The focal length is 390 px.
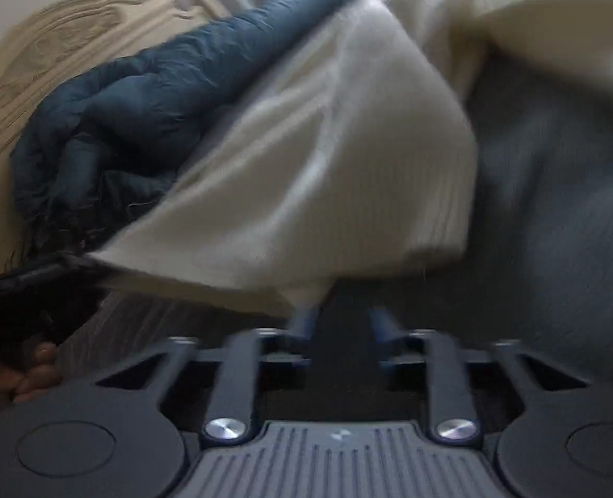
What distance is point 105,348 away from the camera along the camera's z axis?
1.375ft

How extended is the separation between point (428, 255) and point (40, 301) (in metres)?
0.283

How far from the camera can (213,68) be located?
1.007m

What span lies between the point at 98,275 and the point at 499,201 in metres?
0.292

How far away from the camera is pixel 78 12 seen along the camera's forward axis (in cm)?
120.6

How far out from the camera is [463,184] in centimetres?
18.3

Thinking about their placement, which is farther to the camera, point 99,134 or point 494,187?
point 99,134

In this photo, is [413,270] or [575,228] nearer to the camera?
[575,228]

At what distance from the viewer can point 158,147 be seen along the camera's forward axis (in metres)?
0.904

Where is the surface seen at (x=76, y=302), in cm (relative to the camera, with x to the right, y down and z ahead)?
(-19.6, 4.7, 28.9)

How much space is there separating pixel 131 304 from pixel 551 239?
0.457m

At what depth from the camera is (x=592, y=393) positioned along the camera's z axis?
5.6 cm

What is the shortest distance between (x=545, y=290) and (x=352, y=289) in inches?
4.31

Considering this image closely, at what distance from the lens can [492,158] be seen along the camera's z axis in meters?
0.208

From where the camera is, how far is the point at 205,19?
68.88 inches

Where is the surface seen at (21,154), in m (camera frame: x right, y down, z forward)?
(-0.887, -0.270, 0.943)

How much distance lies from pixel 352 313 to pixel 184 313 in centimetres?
19.1

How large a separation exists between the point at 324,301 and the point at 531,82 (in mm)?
211

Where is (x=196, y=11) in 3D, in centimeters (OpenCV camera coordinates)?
(-60.1, -122.4, 171.4)

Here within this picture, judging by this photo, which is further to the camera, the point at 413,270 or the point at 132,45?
the point at 132,45

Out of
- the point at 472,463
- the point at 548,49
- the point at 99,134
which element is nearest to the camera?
the point at 472,463

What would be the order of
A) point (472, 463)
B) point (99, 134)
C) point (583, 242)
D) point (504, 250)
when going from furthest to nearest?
1. point (99, 134)
2. point (504, 250)
3. point (583, 242)
4. point (472, 463)

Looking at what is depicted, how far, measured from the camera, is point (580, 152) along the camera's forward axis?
161 mm
